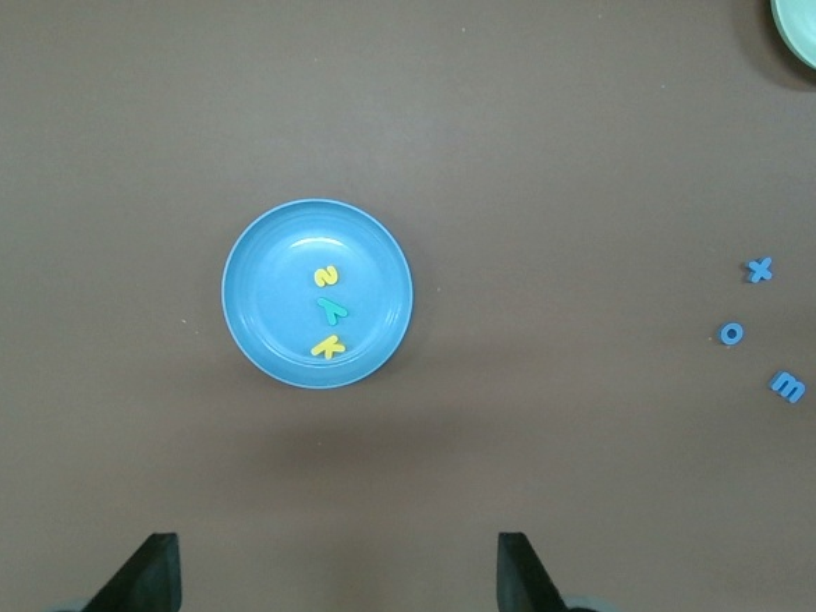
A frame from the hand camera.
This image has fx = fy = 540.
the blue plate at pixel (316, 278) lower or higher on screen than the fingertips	Higher.
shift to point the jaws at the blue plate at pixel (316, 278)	5 centimeters to the left, 9 centimeters up.
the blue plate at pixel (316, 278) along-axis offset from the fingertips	42 centimeters.
